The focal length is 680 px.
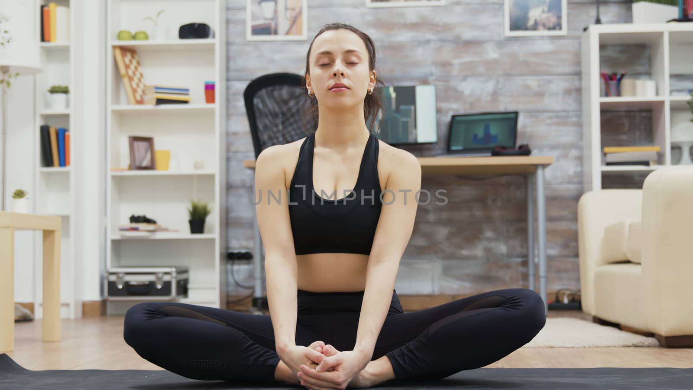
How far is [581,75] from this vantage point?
13.4ft

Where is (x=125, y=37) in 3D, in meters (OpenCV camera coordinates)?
(-1.32, -0.94, 4.06)

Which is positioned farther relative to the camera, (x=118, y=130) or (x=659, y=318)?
(x=118, y=130)

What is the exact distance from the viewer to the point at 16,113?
3887 millimetres

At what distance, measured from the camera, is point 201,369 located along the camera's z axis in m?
1.42

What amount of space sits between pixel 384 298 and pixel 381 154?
0.34m

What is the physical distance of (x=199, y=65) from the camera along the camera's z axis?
424 centimetres

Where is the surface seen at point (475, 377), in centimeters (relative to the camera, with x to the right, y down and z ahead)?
(30, 43, 159)

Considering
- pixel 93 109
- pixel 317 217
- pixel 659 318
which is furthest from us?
pixel 93 109

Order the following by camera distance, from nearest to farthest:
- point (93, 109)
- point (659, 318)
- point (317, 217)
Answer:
1. point (317, 217)
2. point (659, 318)
3. point (93, 109)

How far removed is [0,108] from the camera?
3842 mm

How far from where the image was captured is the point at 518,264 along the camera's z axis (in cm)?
404

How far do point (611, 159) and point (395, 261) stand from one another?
2.75 m

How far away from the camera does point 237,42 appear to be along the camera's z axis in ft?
13.8

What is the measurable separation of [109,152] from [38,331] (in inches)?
50.6

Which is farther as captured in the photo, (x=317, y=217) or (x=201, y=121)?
(x=201, y=121)

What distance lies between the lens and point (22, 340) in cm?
271

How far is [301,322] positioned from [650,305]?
145 cm

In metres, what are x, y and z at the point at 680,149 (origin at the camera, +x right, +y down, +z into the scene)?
(1.91, -0.26, 3.88)

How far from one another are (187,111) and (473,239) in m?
1.92

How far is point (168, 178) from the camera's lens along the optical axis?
419 centimetres

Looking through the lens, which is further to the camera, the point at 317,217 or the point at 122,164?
the point at 122,164

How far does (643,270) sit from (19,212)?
89.1 inches
